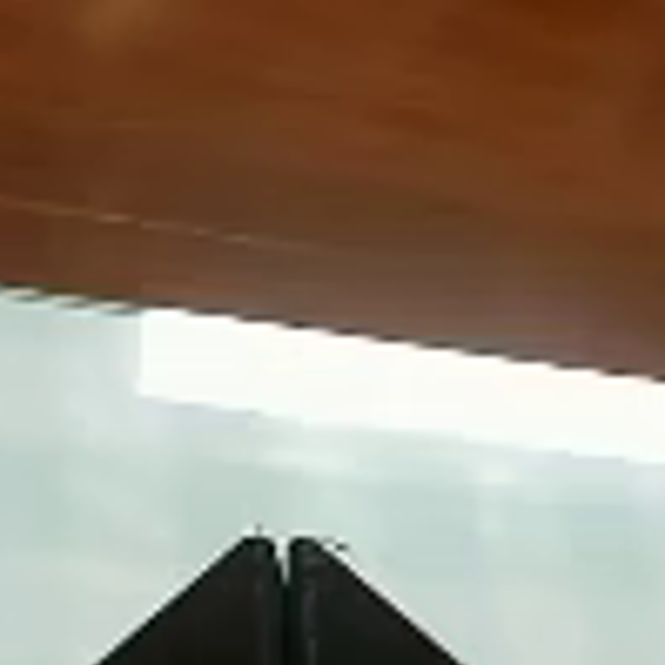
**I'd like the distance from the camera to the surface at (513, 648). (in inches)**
21.9 in

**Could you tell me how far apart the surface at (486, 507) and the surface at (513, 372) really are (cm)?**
6.4 cm

